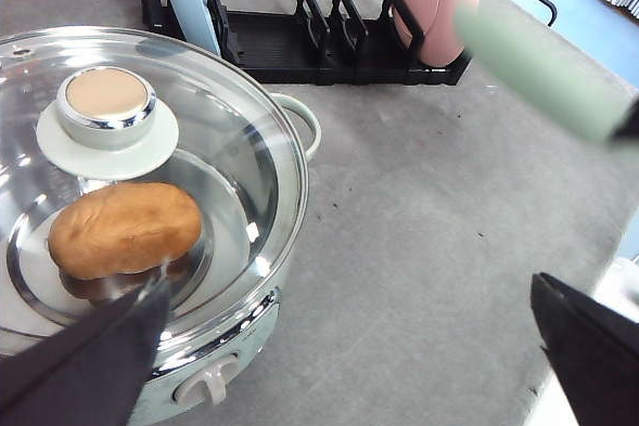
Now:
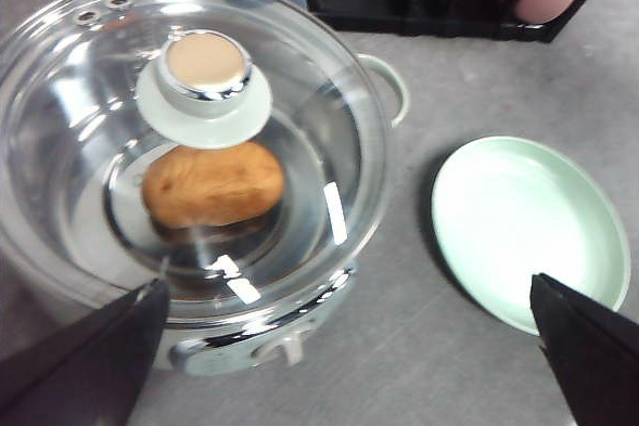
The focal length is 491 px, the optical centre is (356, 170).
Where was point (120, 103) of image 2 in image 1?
[29, 159]
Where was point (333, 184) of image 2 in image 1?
[254, 221]
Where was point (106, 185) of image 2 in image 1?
[13, 245]
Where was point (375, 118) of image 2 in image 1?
[289, 147]
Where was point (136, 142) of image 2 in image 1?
[45, 198]
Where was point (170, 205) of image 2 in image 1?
[80, 252]
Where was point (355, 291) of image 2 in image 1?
[285, 330]
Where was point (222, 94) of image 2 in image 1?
[126, 122]
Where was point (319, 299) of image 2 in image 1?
[239, 328]
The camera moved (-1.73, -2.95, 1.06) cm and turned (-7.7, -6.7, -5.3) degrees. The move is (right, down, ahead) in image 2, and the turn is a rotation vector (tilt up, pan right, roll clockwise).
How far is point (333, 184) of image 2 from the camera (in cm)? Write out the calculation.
Match in image 1: (254, 221)
Lens distortion: small
Without the rotation = (254, 221) rotated by (7.7, 6.7, 5.3) degrees = (312, 148)
Parallax in y = 148 - 184 = -36 px
Pixels from centre = 148 - 170 = -22 px
Depth = (focal length * move down - pixels from centre * move ahead) / parallax = (491 * (-2.95) - (-22) * 1.06) / (-36) = (-1448.45 - (-23.32)) / (-36) = -1425.13 / (-36) = 39.6 cm
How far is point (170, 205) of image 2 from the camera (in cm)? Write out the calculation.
Match in image 1: (80, 252)
Lens distortion: small
Without the rotation = (80, 252) rotated by (7.7, 6.7, 5.3) degrees = (150, 161)
Parallax in y = 161 - 205 = -44 px
Pixels from centre = 161 - 170 = -9 px
Depth = (focal length * move down - pixels from centre * move ahead) / parallax = (491 * (-2.95) - (-9) * 1.06) / (-44) = (-1448.45 - (-9.54)) / (-44) = -1438.91 / (-44) = 32.7 cm
